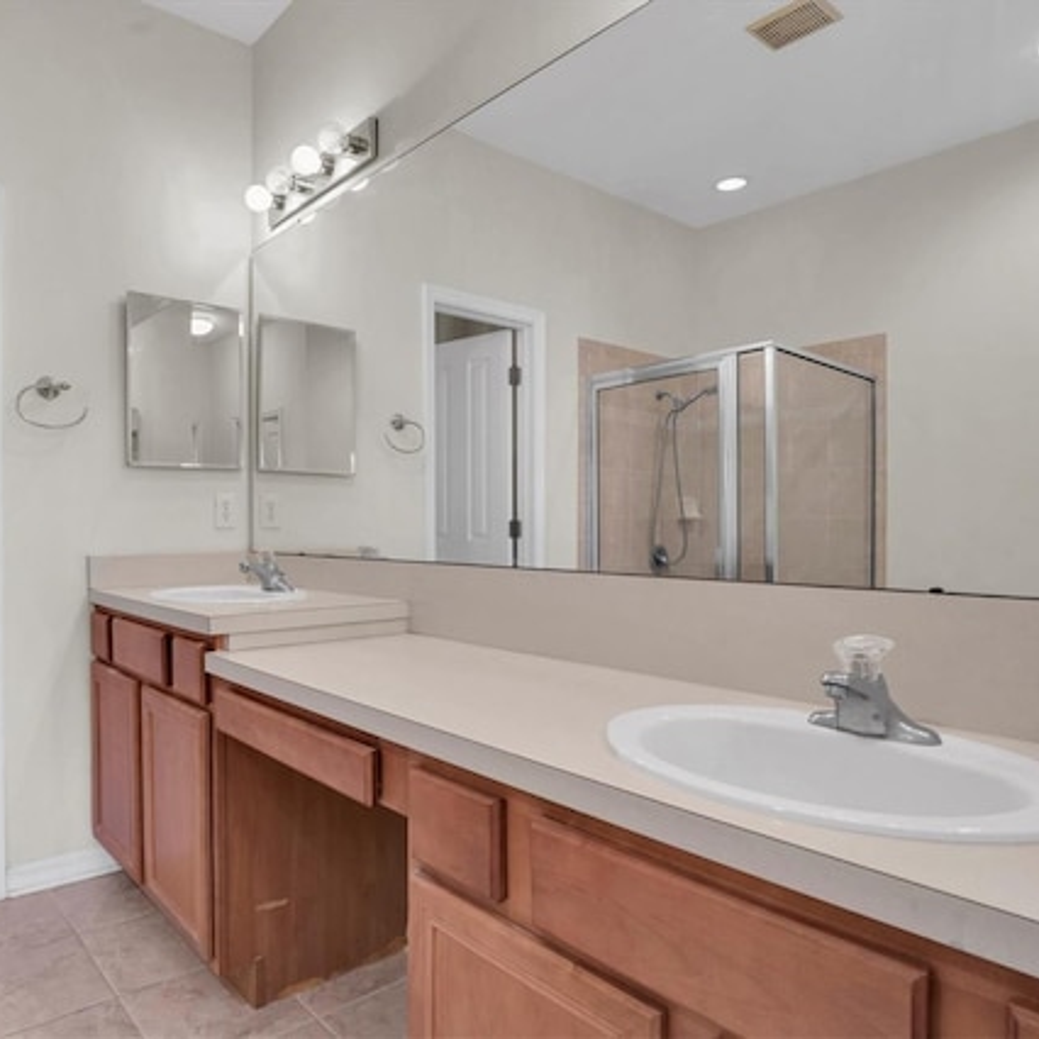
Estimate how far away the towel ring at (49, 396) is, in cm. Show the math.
Edge pixels: (12, 407), (89, 407)
True span ~ 21.8 cm
Apparent span = 89 - 12 = 77 px
Focal length ~ 800 px
Distance from the camera = focal length * true span / apparent span = 800 * 21.8 / 77 = 226.5 cm
